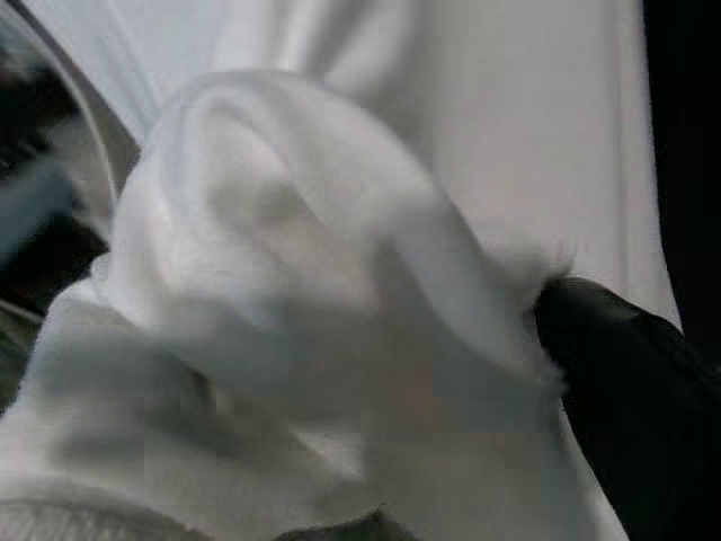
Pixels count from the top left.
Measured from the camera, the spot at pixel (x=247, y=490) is 7 cm away.
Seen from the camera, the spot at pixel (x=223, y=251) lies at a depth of 7 cm.
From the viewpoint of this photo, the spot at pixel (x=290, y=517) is 7 cm away.
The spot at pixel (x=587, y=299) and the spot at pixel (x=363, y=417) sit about 4 cm from each other.
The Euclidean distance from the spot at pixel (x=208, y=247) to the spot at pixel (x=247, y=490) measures 4 cm.
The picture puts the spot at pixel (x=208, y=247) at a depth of 7 cm.
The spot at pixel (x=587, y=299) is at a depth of 8 cm.
